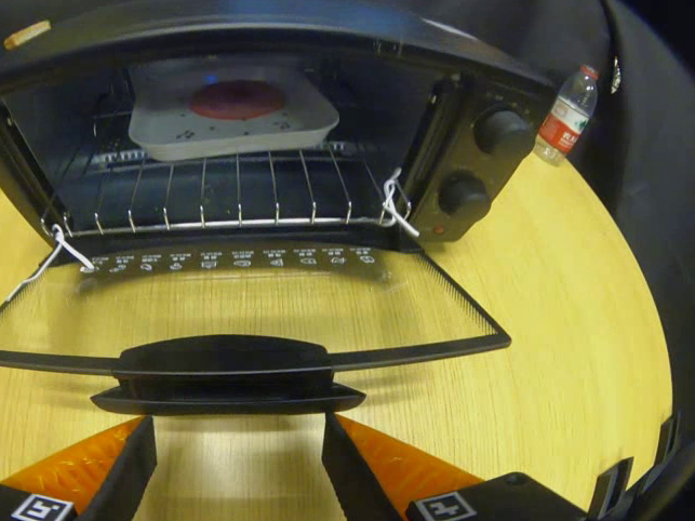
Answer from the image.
(1) Is the spot at [363, 275] or the spot at [391, 478] the nearer one? Reply in plain English.
Solution: In the depth comparison of the spot at [363, 275] and the spot at [391, 478], the closer one is the spot at [391, 478].
(2) How far off is the spot at [96, 481] from whoever took this picture? Reply in plain English.
Solution: Looking through the camera, the spot at [96, 481] is about 64 mm away.
(3) At what distance from the camera does the spot at [17, 143] appear? Reply in plain English.
Solution: The range from the camera to the spot at [17, 143] is 126 mm.
(4) What is the distance between the spot at [49, 386] and the spot at [17, 143], measured point to point? Reply in plain English.
Solution: In the real scene, the spot at [49, 386] and the spot at [17, 143] are separated by 198 mm, point to point.
